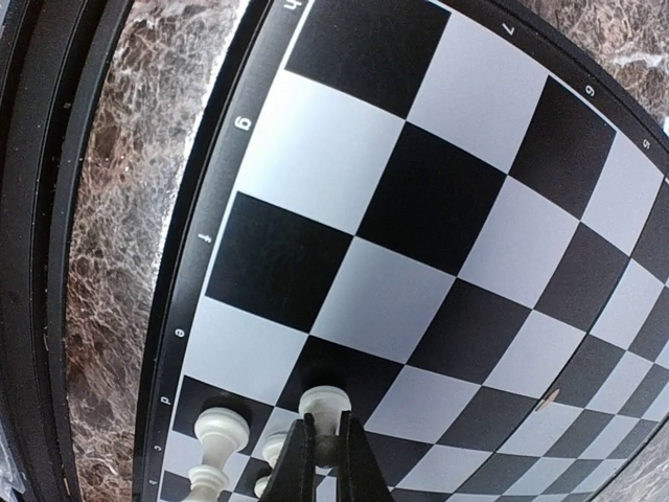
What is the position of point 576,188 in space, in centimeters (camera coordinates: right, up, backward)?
(7.4, 1.8, -8.6)

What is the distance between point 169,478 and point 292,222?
0.130 m

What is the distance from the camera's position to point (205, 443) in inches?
3.96

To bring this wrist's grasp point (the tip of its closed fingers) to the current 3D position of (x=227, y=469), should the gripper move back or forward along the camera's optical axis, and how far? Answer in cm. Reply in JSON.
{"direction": "forward", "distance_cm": 2.9}

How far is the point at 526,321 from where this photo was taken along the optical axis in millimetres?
101

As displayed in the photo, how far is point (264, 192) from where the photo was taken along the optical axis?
0.282 feet

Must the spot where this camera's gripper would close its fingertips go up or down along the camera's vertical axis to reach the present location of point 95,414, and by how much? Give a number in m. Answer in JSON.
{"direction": "down", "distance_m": 0.027}

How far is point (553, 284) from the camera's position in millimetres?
96

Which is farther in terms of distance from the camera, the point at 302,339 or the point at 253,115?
the point at 302,339

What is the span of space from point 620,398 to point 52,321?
256 mm

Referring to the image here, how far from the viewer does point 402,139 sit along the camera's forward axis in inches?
3.24

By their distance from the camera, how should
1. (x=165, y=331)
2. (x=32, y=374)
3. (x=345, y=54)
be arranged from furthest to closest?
(x=32, y=374) → (x=165, y=331) → (x=345, y=54)

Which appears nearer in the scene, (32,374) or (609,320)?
(609,320)

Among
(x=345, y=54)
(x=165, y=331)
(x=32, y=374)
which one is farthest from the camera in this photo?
(x=32, y=374)

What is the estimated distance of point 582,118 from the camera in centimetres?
7.9

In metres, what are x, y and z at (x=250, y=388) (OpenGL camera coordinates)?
(-0.024, -0.044, -0.107)

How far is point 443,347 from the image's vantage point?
10.3 centimetres

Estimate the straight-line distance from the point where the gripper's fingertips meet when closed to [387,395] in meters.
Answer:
0.025

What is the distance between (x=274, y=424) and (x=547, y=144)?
0.400ft

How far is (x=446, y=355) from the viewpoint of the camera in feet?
0.340

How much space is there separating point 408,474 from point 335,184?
0.119 metres

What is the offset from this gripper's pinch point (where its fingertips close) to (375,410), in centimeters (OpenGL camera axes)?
(1.7, -0.1, -1.7)

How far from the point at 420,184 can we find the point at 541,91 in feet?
0.145

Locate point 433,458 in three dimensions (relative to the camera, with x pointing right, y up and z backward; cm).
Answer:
(4.3, -8.2, -12.2)

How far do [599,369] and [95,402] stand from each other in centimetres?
22.0

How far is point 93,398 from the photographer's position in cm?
13.2

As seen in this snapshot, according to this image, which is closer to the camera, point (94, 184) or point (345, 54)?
point (345, 54)
